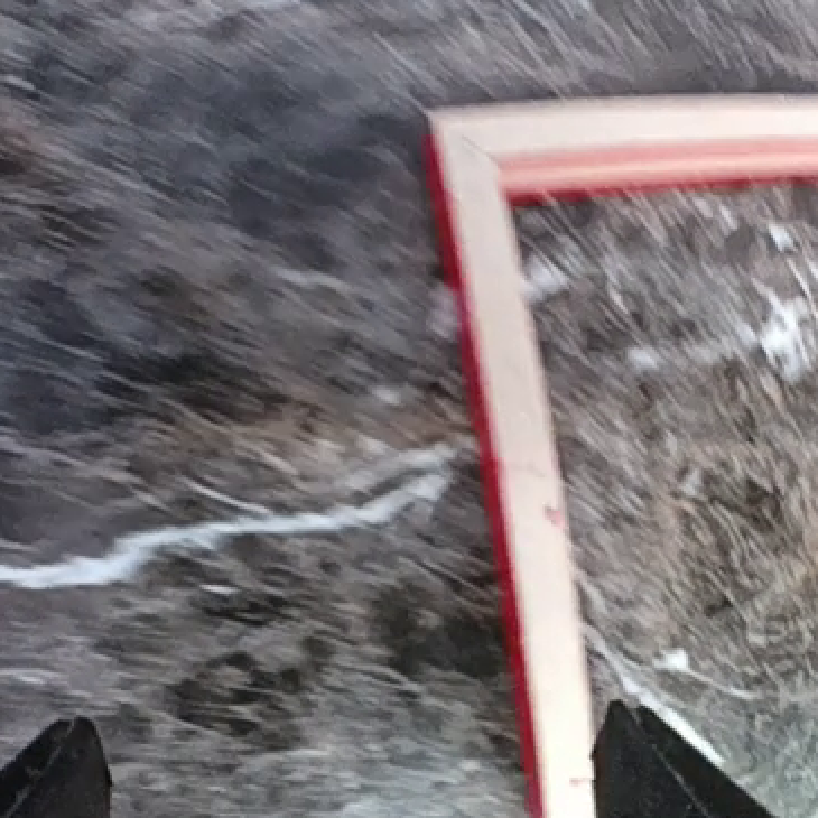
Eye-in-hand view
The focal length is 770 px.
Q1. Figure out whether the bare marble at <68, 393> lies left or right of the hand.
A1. Left.

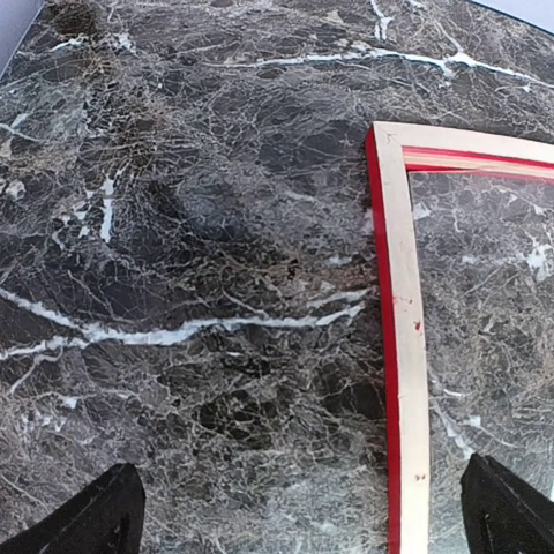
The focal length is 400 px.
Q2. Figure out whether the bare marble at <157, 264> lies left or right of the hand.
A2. Left.

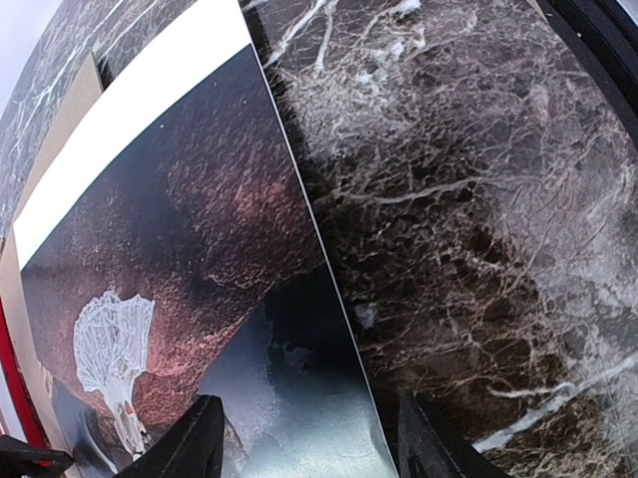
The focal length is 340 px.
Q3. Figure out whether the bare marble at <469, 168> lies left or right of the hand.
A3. Right.

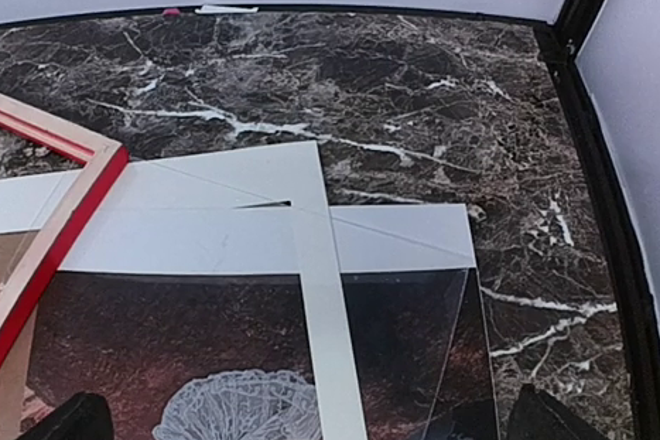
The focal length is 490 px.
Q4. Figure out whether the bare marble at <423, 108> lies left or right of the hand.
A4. Right.

